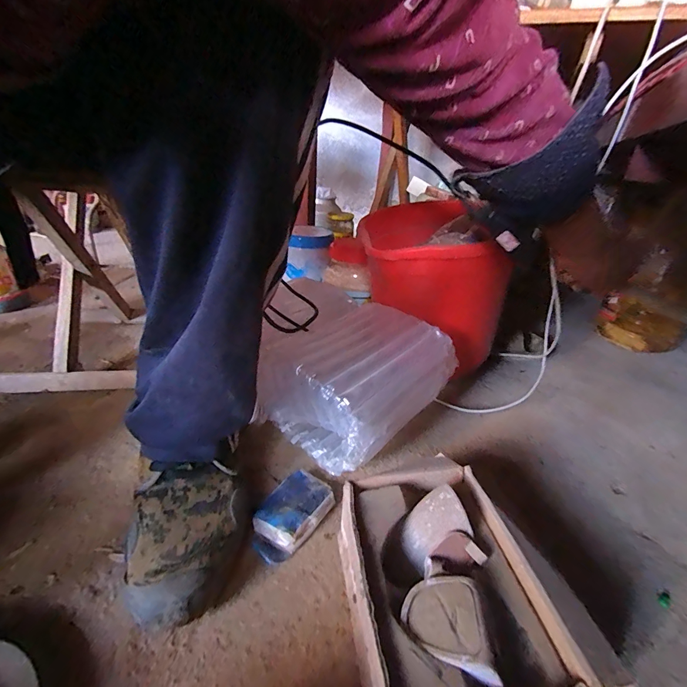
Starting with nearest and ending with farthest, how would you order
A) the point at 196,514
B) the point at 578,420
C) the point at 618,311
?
the point at 196,514 → the point at 578,420 → the point at 618,311

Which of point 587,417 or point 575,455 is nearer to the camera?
point 575,455

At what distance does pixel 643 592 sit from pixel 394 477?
0.28 meters

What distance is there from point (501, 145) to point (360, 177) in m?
1.34

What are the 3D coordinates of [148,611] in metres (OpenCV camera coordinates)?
(-0.156, 0.215, 0.282)

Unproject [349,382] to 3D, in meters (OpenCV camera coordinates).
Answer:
(0.006, 0.045, 0.402)

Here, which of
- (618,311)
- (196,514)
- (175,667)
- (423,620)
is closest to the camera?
(423,620)

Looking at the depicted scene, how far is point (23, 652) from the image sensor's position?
0.27 m

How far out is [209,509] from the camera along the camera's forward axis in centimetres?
35.4

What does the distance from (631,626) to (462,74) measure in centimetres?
48.8

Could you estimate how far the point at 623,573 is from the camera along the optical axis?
375 millimetres

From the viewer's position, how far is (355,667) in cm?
28.7

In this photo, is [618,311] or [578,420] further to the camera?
[618,311]

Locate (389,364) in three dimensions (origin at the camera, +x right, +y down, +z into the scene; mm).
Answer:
(57, 27, 438)

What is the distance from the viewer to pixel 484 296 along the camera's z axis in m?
0.54

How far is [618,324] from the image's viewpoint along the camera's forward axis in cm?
83.1

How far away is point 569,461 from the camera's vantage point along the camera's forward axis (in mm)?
511

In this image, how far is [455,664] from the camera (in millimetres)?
230

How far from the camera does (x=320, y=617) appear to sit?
1.039ft

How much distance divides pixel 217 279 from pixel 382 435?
25.8 cm

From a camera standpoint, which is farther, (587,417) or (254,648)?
(587,417)

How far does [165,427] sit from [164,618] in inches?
5.90

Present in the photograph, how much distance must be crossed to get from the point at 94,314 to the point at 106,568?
0.54m
